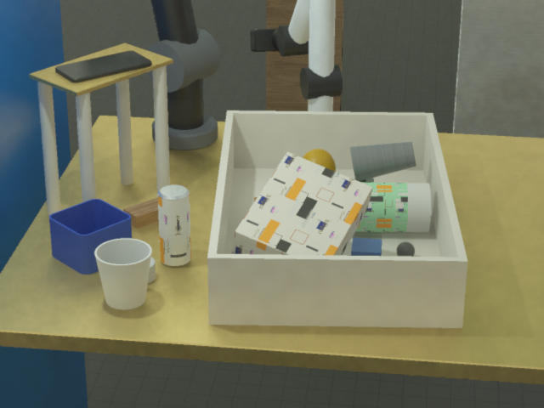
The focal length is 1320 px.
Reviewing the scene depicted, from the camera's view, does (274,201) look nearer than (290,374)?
Yes

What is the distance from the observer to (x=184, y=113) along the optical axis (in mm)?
2686

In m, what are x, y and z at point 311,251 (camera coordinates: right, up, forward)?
(0.063, -0.075, 2.091)

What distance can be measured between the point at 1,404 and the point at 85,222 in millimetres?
447

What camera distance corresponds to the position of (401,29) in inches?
229.90

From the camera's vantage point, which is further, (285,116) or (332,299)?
(285,116)

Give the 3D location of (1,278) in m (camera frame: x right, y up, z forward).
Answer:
(-0.454, -0.125, 2.218)

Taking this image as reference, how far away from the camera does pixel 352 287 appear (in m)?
2.05

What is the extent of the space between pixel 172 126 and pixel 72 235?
552 millimetres

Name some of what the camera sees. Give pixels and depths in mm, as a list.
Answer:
- box [303,212]: 2144 mm
- phone [103,66]: 2323 mm

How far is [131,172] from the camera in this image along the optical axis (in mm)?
2544

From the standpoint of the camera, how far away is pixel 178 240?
2230mm

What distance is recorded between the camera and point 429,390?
331.8 centimetres

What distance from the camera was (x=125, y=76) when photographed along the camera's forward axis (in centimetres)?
230.8

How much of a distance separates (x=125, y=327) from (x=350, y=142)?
70.8 centimetres

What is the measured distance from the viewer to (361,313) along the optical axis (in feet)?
6.80

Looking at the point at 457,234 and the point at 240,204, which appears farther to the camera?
the point at 240,204

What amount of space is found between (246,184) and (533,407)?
1127mm
